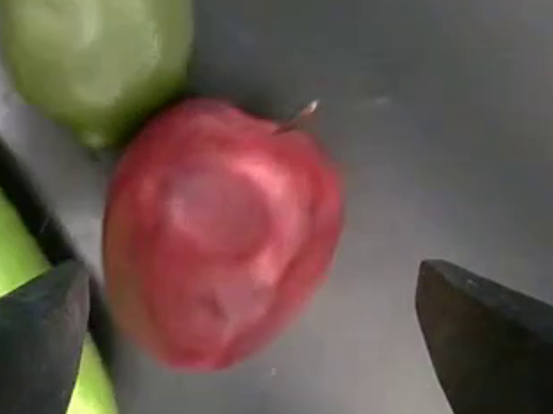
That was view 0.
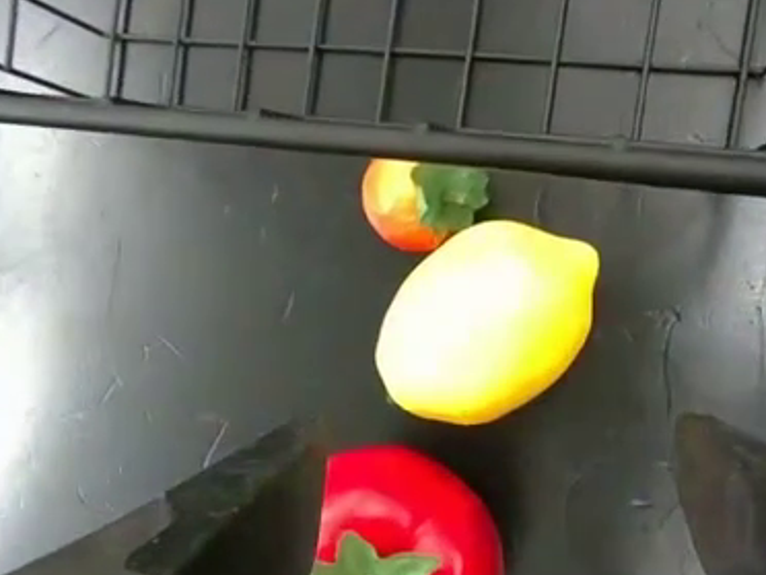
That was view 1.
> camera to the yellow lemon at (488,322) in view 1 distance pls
approximately 17.4cm
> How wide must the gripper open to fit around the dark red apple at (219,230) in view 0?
approximately 6.5cm
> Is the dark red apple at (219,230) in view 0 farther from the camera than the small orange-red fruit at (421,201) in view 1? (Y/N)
N
